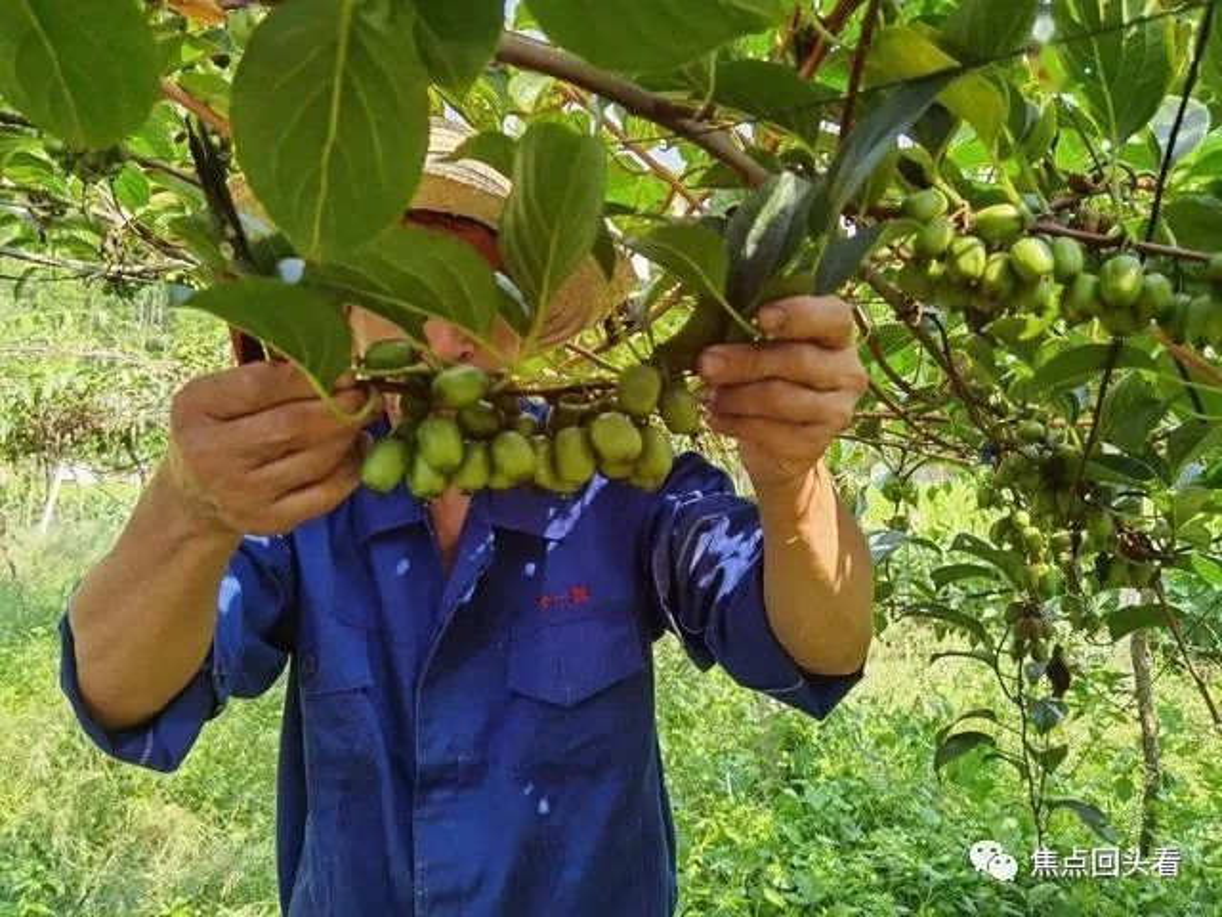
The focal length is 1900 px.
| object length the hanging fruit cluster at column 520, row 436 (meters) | 0.18 |
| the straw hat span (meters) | 0.35 |
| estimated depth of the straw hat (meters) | 1.67 |
